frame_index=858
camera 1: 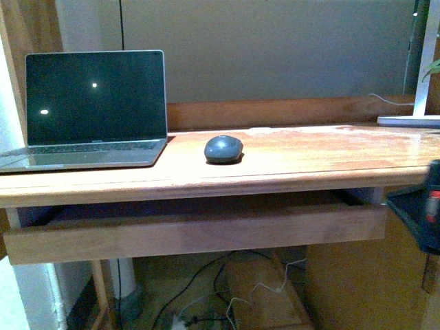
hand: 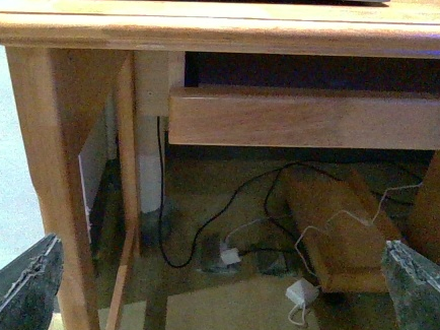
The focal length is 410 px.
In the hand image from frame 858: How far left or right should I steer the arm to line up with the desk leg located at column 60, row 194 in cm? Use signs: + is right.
-13
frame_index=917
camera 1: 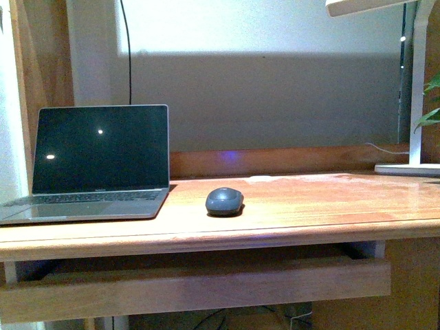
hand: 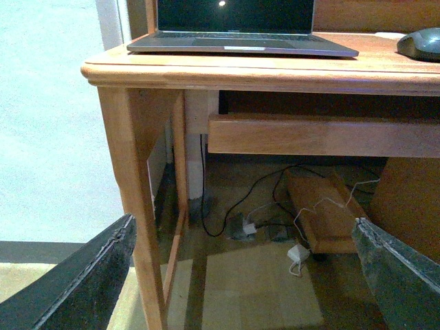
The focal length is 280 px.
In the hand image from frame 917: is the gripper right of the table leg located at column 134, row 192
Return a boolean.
true
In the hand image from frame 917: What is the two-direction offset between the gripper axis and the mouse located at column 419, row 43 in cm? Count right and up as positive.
[26, 3]
